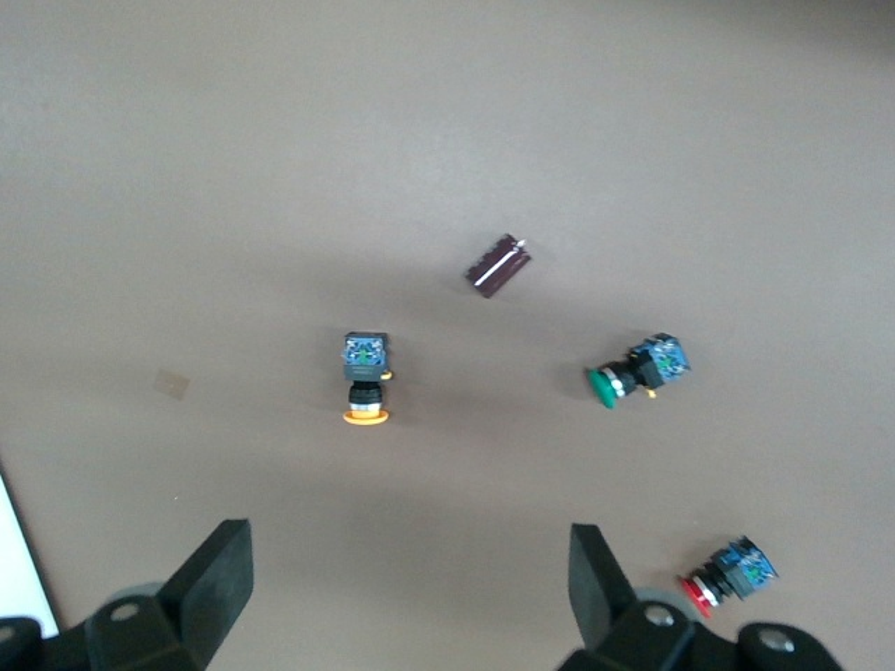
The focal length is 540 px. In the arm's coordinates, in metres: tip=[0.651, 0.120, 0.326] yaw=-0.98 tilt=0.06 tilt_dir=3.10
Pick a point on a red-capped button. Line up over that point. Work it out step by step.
Red-capped button: at (727, 573)
Where the gripper would land: (447, 345)
Offset right in the image ≈ 0.255 m
Offset up in the image ≈ -0.211 m
Image right, in the arm's axes = (cos(yaw), sin(yaw)) = (cos(-0.98), sin(-0.98)) = (0.557, -0.830)
Image up, in the arm's axes = (-sin(yaw), cos(yaw)) = (0.830, 0.557)
Move = offset right · image right + offset up · image up = 0.255 · (0.557, -0.830) + (-0.211) · (0.830, 0.557) = (-0.033, -0.329) m
New position = tip + move = (0.651, 0.120) + (-0.033, -0.329) = (0.618, -0.209) m
Distance to move = √((-0.033)² + (-0.329)²) = 0.331 m
Lined up before the move (within 0.02 m)? 0.331 ≥ 0.02, so no
